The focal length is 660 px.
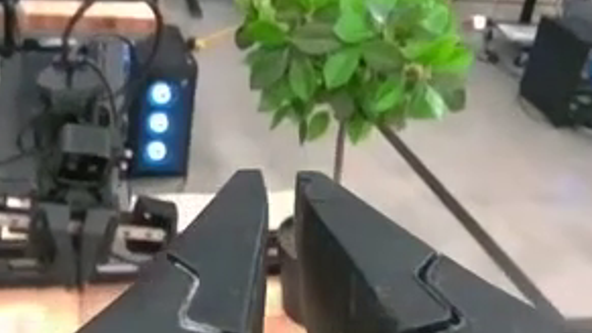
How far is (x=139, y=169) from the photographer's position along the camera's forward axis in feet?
7.366

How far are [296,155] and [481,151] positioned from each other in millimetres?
935

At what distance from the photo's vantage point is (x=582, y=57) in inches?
136.15

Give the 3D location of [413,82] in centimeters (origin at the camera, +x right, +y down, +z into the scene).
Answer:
(9.8, -7.2, 56.8)

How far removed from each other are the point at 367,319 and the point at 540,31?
3942 millimetres

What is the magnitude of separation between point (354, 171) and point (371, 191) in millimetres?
163

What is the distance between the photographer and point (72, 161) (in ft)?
1.901

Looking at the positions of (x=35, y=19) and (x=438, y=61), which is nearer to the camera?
(x=438, y=61)

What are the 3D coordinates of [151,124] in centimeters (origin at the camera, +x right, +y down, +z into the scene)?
(-47.8, -13.9, 215.3)

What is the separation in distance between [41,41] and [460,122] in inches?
95.12

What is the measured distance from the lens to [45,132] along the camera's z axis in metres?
0.592

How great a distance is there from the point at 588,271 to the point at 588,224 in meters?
0.348

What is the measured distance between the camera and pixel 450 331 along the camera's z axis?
6.4 centimetres

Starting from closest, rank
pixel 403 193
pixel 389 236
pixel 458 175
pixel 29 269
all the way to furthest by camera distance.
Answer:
1. pixel 389 236
2. pixel 29 269
3. pixel 403 193
4. pixel 458 175

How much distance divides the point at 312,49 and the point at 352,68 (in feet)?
0.127

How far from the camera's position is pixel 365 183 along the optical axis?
2.825 m

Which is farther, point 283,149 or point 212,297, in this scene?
point 283,149

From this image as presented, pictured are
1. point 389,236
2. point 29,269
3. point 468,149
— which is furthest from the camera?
point 468,149

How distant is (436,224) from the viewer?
8.645 feet

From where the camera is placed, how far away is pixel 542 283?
2420 millimetres

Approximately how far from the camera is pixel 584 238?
2.723 m

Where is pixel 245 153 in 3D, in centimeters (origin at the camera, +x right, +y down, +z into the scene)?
(-22.5, -6.2, 287.5)

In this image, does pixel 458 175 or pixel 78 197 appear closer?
pixel 78 197
